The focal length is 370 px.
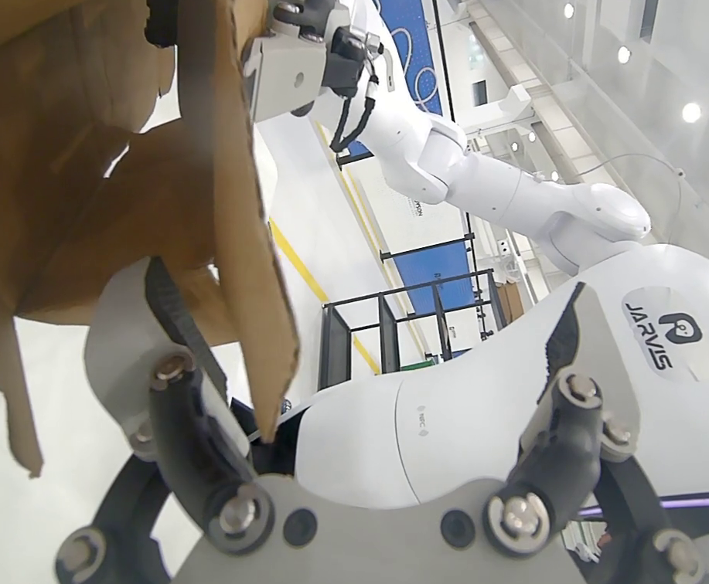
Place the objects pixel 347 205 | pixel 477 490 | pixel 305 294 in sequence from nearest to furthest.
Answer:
pixel 477 490, pixel 305 294, pixel 347 205

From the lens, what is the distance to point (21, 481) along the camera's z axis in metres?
0.224

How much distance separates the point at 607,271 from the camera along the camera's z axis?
394mm

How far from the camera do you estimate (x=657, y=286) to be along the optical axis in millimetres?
344

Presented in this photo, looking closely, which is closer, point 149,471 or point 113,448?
point 149,471

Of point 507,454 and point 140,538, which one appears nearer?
point 140,538

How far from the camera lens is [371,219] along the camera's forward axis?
13.011 ft

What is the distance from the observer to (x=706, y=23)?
269.9cm

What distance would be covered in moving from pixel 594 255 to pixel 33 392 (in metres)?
0.607

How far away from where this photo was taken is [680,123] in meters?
3.375

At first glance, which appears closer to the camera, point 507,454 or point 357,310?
point 507,454

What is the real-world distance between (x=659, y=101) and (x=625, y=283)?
4859 millimetres

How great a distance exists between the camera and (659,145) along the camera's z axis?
12.298 ft

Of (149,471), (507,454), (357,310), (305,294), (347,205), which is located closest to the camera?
(149,471)

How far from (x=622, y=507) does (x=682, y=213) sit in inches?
203.10

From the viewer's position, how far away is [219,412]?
0.085 metres

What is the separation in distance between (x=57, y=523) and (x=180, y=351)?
0.808 feet

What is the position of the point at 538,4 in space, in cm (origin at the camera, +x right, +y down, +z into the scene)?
(265.2, -417.1, 475.0)

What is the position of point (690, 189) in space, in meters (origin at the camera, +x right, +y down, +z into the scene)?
(3.572, -1.077, 3.485)

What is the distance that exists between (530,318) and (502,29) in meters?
6.827

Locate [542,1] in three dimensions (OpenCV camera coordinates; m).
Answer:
(2.660, -4.142, 4.653)

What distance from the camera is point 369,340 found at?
308.9cm

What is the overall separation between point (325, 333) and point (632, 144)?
4.482 metres
